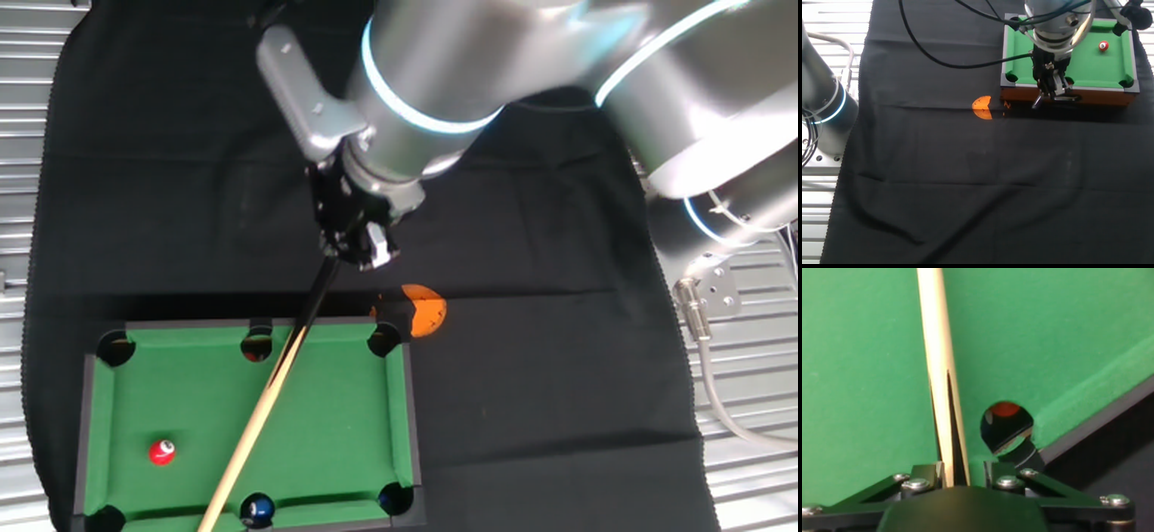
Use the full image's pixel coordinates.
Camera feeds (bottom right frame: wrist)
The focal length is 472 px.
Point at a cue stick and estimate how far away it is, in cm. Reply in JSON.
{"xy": [932, 312], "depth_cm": 27.5}
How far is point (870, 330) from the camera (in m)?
0.297
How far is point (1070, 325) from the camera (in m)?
0.306
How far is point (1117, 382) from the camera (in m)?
0.292
